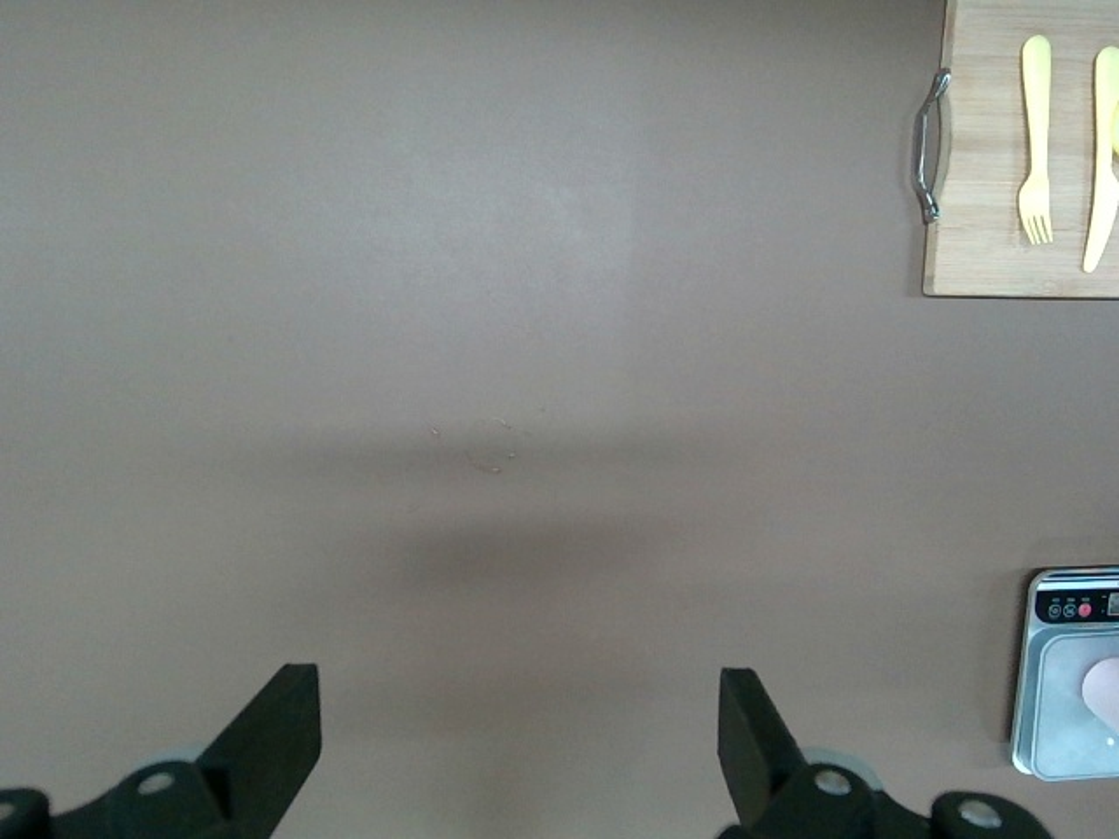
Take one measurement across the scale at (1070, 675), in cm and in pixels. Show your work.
Real size ≈ 20.1 cm
Opposite edges: (1064, 568), (1064, 780)
Size in the image = 780 - 568 = 212 px
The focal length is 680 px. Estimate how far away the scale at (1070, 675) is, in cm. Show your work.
Depth = focal length * real size / size in the image = 680 * 20.1 / 212 = 64.5 cm
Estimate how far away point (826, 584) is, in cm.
61.0
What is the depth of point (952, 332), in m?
0.58
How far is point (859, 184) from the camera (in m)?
0.55
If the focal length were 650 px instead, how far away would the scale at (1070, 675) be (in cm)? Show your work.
Depth = focal length * real size / size in the image = 650 * 20.1 / 212 = 61.6 cm
